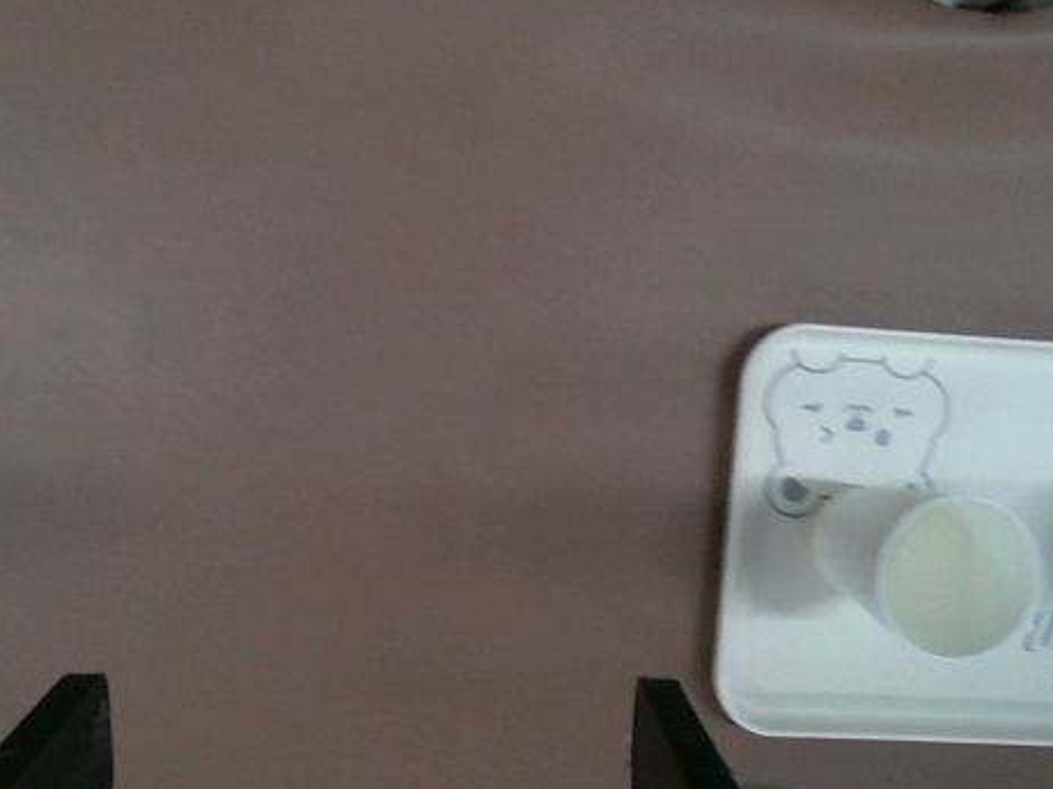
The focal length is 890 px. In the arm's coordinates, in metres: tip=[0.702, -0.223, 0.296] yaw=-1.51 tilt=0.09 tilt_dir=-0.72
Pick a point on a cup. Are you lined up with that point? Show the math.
Cup: pixel (957, 602)
Spot straight below the gripper: (372, 493)
Error right in the picture ≈ 0.270 m
Error up in the picture ≈ -0.046 m
Picture right, in the arm's axes = (cos(yaw), sin(yaw)) = (cos(-1.51), sin(-1.51)) = (0.061, -0.998)
Picture up, in the arm's axes = (-sin(yaw), cos(yaw)) = (0.998, 0.061)
Move = error right * picture right + error up * picture up = 0.270 * (0.061, -0.998) + (-0.046) * (0.998, 0.061) = (-0.029, -0.272) m
Goal = tip + move = (0.702, -0.223) + (-0.029, -0.272) = (0.673, -0.495) m
Distance to move = sqrt((-0.029)^2 + (-0.272)^2) = 0.274 m
Lined up (within 0.02 m)? 0.274 >= 0.02, so no
